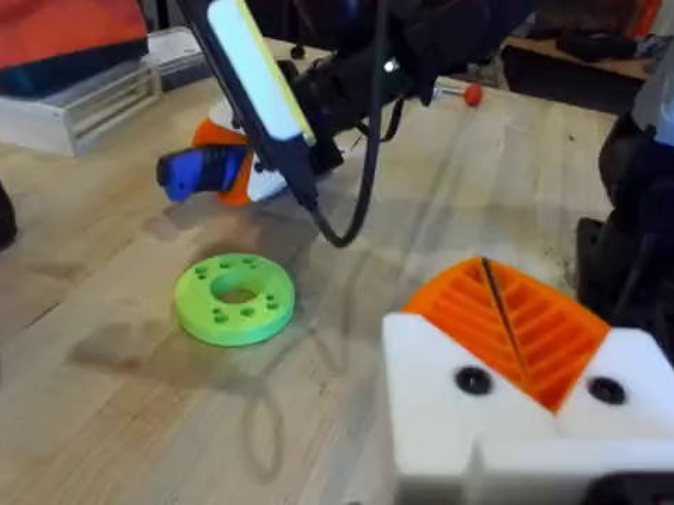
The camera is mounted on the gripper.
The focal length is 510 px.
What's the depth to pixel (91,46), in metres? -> The z-distance from the camera to pixel (91,46) is 0.594 m.
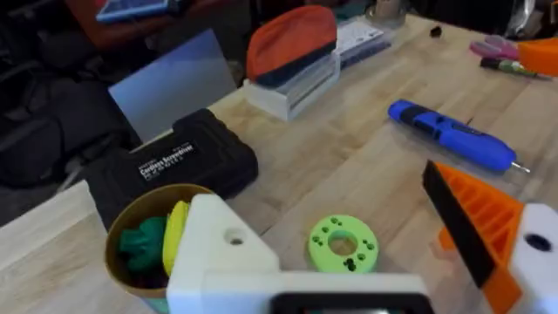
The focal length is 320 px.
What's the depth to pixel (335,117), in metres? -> The z-distance from the camera to pixel (335,117) is 0.614 m.
